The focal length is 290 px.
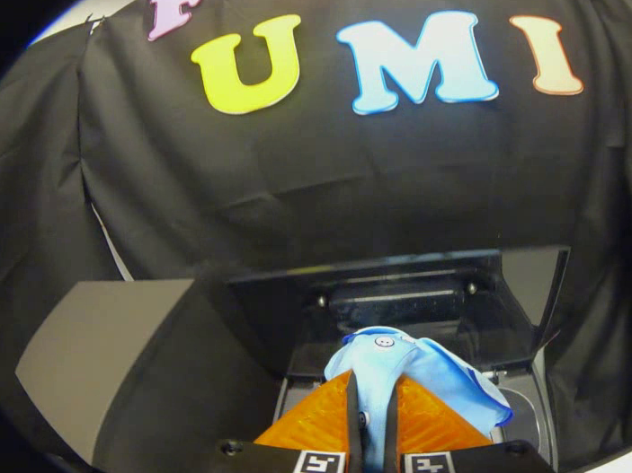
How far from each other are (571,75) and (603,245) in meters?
0.622

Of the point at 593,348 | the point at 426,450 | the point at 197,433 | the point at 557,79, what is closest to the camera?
the point at 426,450

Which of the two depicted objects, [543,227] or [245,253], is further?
[245,253]

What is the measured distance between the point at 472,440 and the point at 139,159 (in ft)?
3.188

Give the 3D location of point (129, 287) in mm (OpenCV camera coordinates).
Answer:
(-300, 81, 388)

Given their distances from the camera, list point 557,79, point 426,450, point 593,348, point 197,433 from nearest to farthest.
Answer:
point 426,450 < point 197,433 < point 557,79 < point 593,348

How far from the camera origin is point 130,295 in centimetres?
36.0

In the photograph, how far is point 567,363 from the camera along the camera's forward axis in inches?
26.16

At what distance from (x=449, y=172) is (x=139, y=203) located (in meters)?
0.897

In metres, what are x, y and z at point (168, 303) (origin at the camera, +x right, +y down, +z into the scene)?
(-0.181, 0.086, 0.313)

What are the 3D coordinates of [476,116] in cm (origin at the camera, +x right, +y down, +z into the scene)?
(36.0, -34.3, 57.3)

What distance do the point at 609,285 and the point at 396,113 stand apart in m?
0.911

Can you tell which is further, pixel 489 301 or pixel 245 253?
pixel 245 253

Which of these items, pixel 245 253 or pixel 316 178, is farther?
pixel 245 253

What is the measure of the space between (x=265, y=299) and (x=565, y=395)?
1094mm

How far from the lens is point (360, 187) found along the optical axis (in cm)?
75.0

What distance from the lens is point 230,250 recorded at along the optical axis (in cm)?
90.5

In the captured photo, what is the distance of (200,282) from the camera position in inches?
14.02

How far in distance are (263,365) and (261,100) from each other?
700 mm

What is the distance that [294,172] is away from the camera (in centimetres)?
77.4

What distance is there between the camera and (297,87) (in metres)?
0.666

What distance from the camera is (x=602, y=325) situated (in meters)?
0.557

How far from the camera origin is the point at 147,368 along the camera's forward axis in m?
0.237
